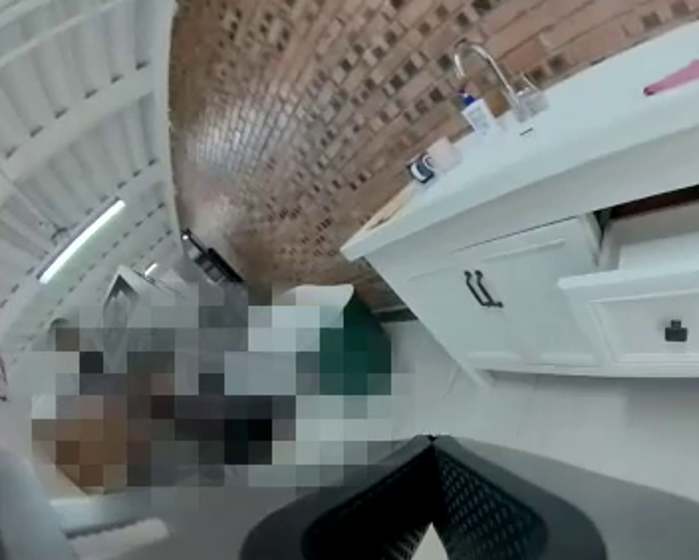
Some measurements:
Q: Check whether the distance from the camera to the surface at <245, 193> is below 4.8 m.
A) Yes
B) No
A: A)
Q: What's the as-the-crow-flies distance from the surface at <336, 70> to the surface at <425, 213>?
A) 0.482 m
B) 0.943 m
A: B)
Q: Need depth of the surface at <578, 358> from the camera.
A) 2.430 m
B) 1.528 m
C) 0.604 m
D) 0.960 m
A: C)
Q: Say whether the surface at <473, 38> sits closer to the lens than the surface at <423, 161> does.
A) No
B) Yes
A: B)
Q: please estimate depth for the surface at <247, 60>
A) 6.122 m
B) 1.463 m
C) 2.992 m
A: B)
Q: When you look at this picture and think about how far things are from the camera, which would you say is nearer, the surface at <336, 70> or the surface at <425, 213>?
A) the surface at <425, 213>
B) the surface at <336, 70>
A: A)
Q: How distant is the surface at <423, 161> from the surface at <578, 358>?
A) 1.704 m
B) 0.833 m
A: B)
